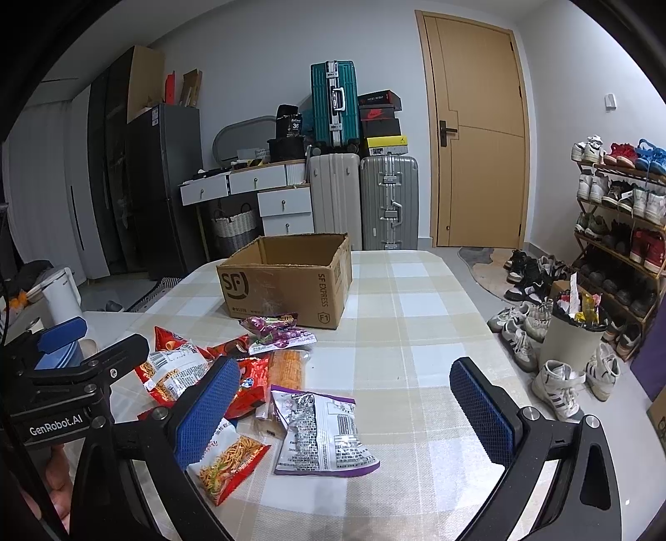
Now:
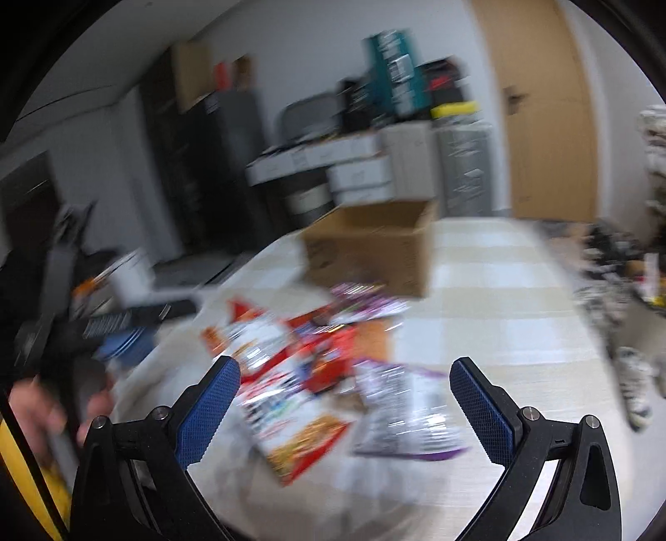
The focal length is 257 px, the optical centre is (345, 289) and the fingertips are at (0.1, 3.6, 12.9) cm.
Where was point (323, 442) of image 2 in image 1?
[246, 463]
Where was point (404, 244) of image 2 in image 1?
[320, 276]
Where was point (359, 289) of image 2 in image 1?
[274, 319]
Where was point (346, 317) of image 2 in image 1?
[261, 347]
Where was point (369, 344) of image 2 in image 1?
[282, 372]
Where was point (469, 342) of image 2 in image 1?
[380, 368]
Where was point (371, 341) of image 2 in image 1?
[285, 370]
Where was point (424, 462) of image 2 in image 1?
[339, 478]
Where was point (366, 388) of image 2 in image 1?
[282, 412]
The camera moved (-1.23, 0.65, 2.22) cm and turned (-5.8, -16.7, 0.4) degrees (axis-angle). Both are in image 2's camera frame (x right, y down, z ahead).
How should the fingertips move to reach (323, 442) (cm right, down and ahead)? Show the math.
Match in image 1: (246, 463)
Lens distortion: too large to triangulate
Depth by eye ~ 20.5 cm
Right of the camera ~ -2.0 cm
Down from the camera ~ 14.1 cm
Offset = (right, down, depth) - fingertips = (-2.0, 14.1, 20.5) - (0.1, 3.6, 12.9) = (-2.1, 10.5, 7.6) cm
Would the fingertips close on that exact spot? no
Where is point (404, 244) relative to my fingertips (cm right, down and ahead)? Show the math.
Match in image 1: (320, 276)
Lens distortion: too large to triangulate
Depth by eye ~ 32.9 cm
Right of the camera ~ 7.9 cm
Down from the camera ~ -6.0 cm
Offset = (right, down, depth) - fingertips = (7.9, -6.0, 32.9) - (0.1, 3.6, 12.9) = (7.8, -9.6, 20.0) cm
Would the fingertips close on that exact spot? no
